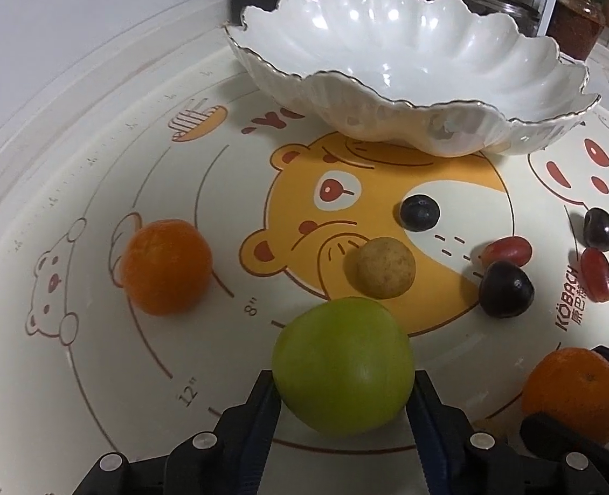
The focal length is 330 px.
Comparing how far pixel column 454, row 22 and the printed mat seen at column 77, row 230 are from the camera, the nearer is the printed mat seen at column 77, row 230.
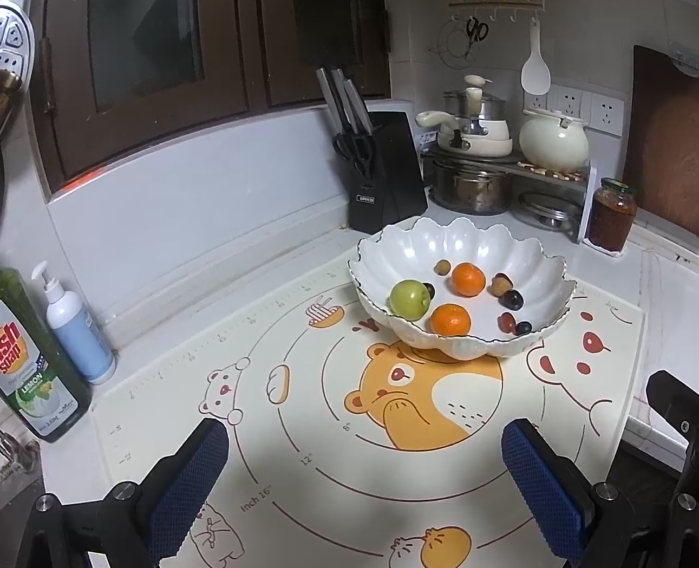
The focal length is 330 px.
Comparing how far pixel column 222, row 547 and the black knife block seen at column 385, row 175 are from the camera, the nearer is pixel column 222, row 547.
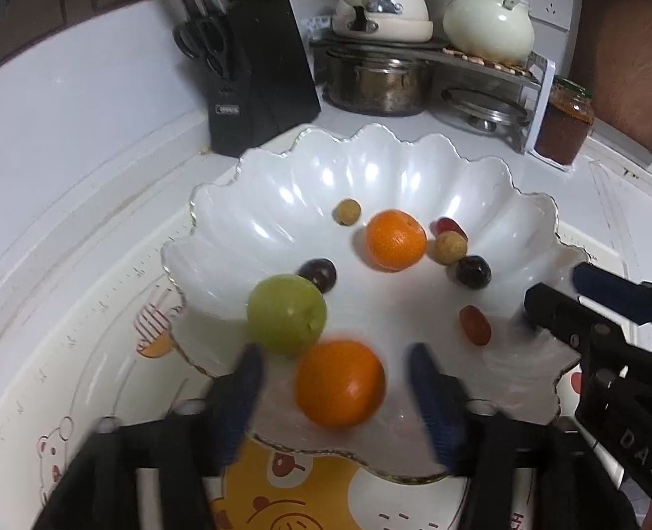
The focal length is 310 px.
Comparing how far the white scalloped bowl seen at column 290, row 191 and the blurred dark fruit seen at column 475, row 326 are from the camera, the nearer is the blurred dark fruit.
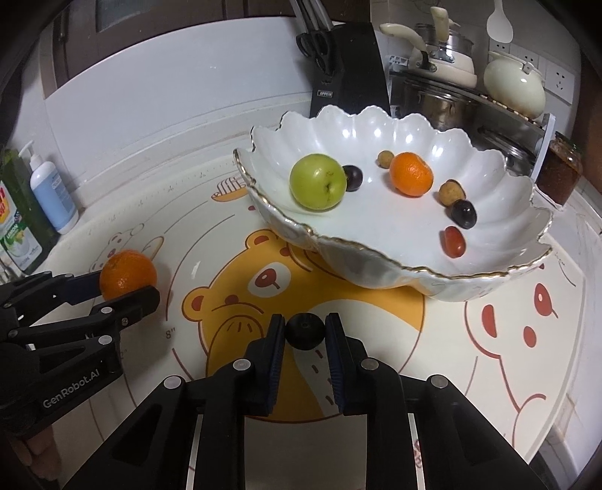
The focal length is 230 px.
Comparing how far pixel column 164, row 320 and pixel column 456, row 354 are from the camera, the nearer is pixel column 456, row 354.
